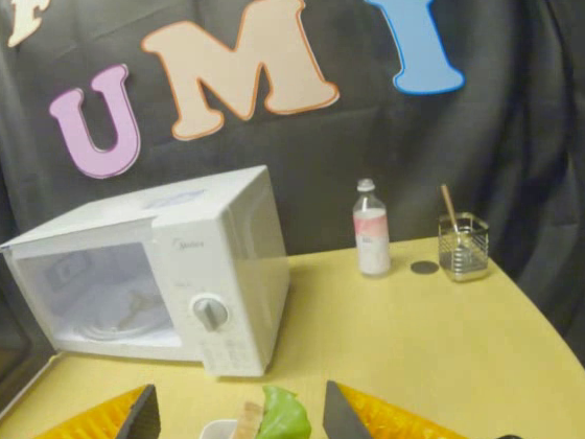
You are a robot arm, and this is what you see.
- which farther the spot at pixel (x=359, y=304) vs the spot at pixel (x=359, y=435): The spot at pixel (x=359, y=304).
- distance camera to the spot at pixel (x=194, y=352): 38.1 centimeters.
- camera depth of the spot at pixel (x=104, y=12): 58.6 centimeters.
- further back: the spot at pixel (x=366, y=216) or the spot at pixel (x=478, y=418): The spot at pixel (x=366, y=216).
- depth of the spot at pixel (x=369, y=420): 10.3 centimeters.
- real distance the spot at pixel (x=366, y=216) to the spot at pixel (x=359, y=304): 16.7 centimeters.
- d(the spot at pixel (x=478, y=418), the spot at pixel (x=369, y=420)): 25.4 centimeters.
